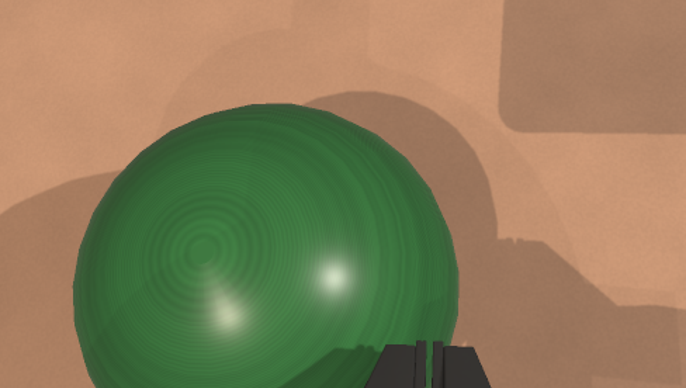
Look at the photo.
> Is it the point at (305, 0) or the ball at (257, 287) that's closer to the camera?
ball at (257, 287)
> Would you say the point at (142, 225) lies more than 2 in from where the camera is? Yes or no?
yes
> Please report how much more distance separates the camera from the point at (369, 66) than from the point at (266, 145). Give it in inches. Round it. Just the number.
3
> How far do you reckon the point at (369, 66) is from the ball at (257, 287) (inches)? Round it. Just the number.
4
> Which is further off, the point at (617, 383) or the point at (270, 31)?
point at (270, 31)
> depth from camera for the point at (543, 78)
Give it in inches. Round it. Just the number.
7
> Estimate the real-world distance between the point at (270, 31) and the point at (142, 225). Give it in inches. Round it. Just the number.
4
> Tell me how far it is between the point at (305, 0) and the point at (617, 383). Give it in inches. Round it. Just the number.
5
